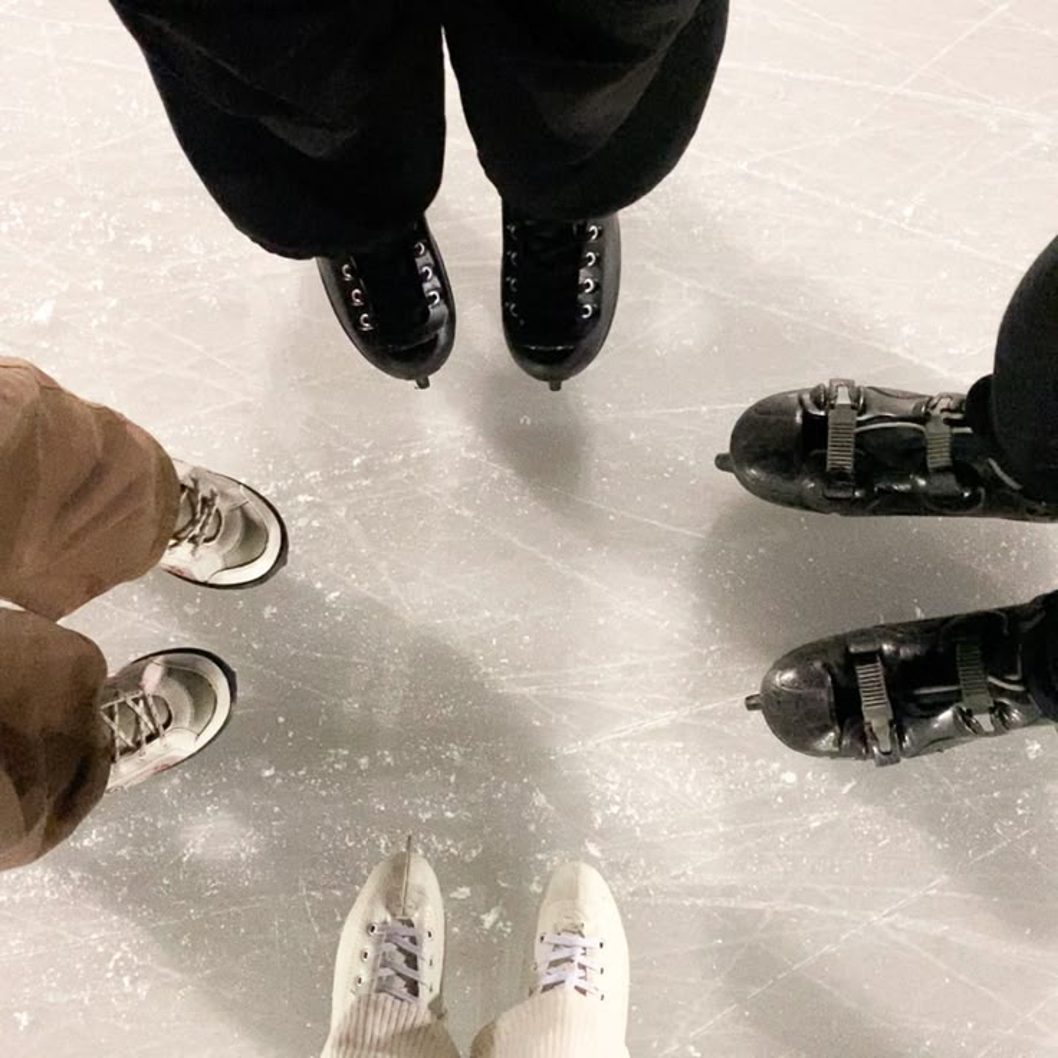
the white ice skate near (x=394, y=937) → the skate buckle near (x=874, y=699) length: 43.3 cm
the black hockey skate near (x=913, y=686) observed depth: 115.5 cm
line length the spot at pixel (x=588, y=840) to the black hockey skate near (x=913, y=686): 30.3 cm
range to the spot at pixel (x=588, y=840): 123.2 cm
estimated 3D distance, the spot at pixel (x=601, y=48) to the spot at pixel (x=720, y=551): 54.5 cm
